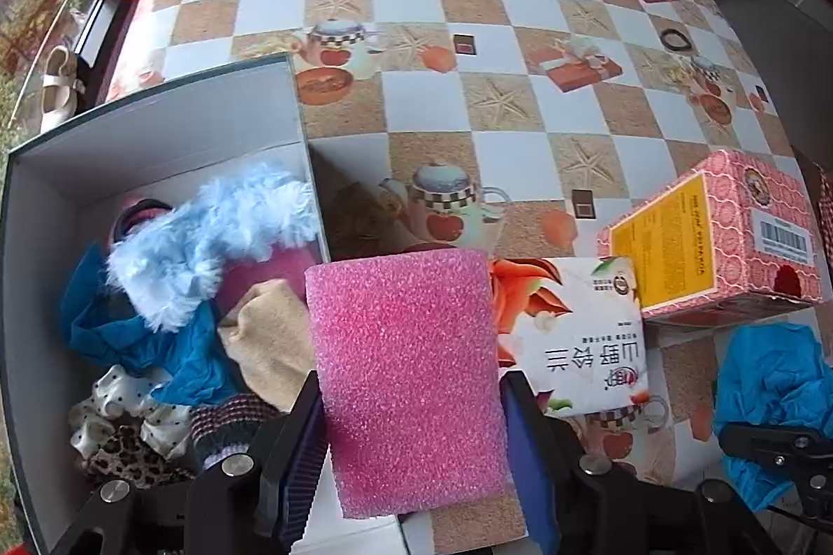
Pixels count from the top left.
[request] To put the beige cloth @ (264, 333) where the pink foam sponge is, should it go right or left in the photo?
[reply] Right.
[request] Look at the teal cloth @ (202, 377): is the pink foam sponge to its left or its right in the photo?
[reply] Right.
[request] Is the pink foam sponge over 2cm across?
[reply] Yes.
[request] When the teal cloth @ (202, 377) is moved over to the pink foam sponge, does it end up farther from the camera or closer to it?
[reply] Closer.
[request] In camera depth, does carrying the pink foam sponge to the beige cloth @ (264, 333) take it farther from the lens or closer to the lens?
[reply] Farther.
